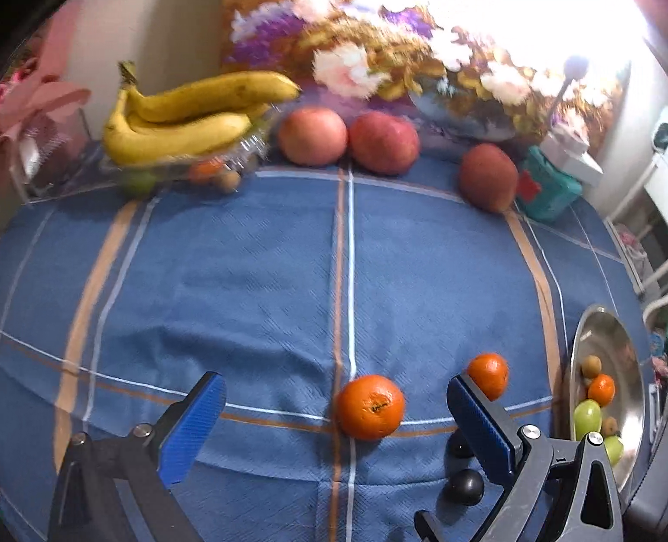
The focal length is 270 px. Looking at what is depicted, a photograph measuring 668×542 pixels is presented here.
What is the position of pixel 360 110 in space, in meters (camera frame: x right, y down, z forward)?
(0.031, -0.199, 0.283)

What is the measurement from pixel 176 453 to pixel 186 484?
106 millimetres

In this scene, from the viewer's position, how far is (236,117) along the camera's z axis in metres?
0.21

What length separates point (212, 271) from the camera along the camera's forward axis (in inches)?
7.60

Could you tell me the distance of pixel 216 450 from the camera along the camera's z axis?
4.94 inches

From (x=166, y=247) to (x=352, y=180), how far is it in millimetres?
191

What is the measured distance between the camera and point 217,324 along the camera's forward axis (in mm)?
169

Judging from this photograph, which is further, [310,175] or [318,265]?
[310,175]

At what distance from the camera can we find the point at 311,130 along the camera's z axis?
239 millimetres

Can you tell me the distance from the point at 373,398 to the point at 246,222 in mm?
174

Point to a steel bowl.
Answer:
(600,328)

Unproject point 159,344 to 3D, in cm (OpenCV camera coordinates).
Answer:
(-12.3, 4.9, 15.3)

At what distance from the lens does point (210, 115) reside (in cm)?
21.0

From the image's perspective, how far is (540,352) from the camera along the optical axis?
185mm

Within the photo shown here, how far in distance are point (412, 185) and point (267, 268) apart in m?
0.18

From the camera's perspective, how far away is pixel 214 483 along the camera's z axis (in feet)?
0.37

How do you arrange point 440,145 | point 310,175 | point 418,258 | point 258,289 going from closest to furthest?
point 258,289, point 418,258, point 310,175, point 440,145

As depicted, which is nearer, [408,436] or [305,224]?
[408,436]
